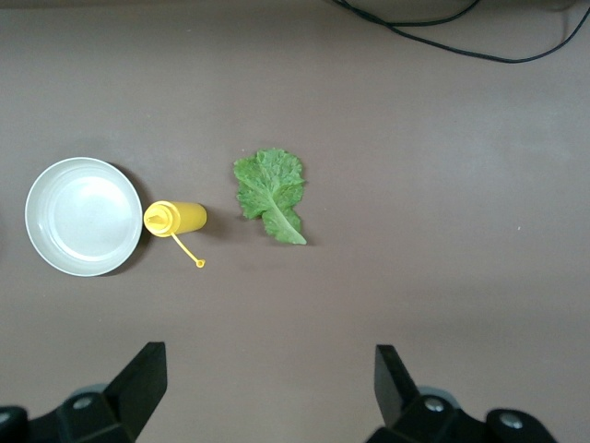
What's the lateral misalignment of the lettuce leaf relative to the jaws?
1.1 inches left
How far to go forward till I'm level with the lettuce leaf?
~16.9 inches
